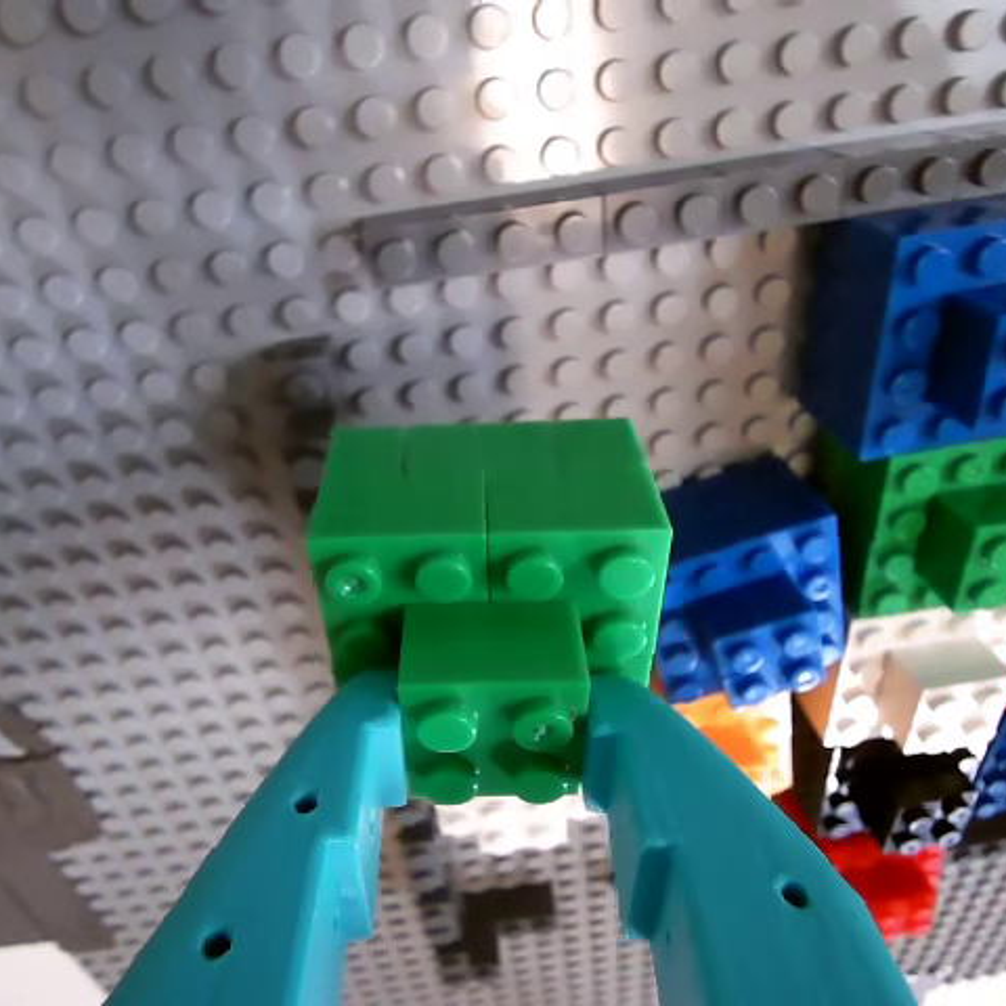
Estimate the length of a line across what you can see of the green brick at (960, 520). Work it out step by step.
Actual size ≈ 2.4 cm
Edges: (957, 446), (964, 609)
Size in the image = √((964 - 957)² + (609 - 446)²) = 163 px
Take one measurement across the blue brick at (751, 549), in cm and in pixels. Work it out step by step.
Actual size ≈ 4.1 cm
Edges: (751, 462), (751, 703)
Size in the image = 703 - 462 = 241 px
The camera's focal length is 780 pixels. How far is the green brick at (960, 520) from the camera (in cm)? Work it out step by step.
Depth = focal length · actual size / size in the image = 780 · 2.4 / 163 = 11.5 cm
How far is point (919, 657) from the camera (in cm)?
13.3
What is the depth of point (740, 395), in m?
0.129
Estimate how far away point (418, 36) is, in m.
0.096
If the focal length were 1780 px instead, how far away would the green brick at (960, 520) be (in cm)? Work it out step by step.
Depth = focal length · actual size / size in the image = 1780 · 2.4 / 163 = 26.2 cm
